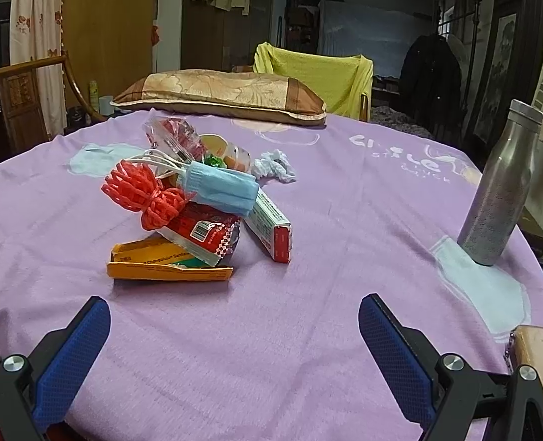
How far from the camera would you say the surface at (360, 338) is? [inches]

9.0 inches from the camera.

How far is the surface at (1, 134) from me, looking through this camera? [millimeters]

It's about 2210 millimeters away.

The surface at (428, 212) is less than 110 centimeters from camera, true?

yep

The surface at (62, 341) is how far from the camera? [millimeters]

I'd estimate 72 millimeters.

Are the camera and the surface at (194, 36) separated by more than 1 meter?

yep

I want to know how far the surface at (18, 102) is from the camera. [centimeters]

About 79.3 centimeters.

